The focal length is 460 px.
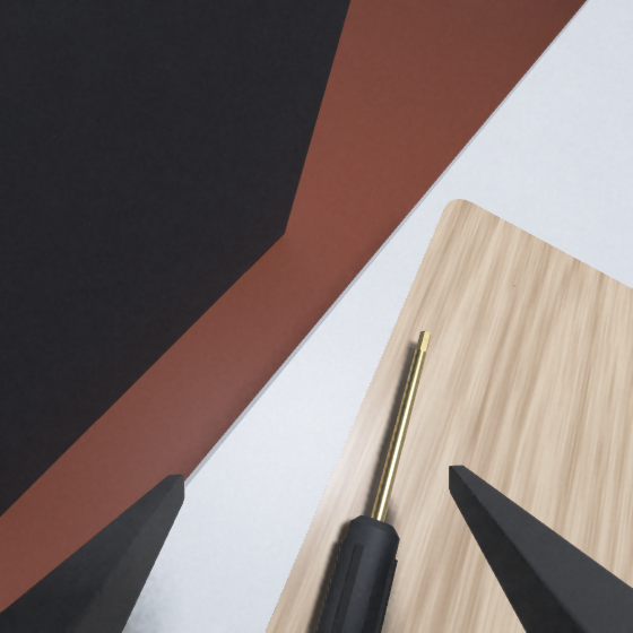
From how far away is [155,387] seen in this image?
43.22 inches

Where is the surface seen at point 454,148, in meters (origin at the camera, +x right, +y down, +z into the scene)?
(0.499, -0.605, 1.644)

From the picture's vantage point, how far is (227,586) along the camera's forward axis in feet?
0.532

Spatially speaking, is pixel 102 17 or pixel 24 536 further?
pixel 24 536

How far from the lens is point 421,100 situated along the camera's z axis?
1.705 meters

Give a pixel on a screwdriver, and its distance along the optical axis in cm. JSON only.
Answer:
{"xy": [371, 539], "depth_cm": 16.0}

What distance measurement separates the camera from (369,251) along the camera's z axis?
1.387m

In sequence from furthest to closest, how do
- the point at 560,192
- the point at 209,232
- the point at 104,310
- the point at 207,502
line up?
the point at 209,232
the point at 104,310
the point at 560,192
the point at 207,502

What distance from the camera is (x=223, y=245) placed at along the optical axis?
98.1 centimetres

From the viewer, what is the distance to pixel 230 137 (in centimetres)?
69.6

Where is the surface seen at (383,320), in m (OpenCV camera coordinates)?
(0.032, 0.002, 0.218)

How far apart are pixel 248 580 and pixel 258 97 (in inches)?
26.69

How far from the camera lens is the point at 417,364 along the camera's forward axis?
7.80 inches

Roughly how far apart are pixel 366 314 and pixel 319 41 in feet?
2.230

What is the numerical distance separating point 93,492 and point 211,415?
294 mm

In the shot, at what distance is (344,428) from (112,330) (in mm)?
707

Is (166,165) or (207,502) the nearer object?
(207,502)

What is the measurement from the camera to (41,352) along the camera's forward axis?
2.124 ft
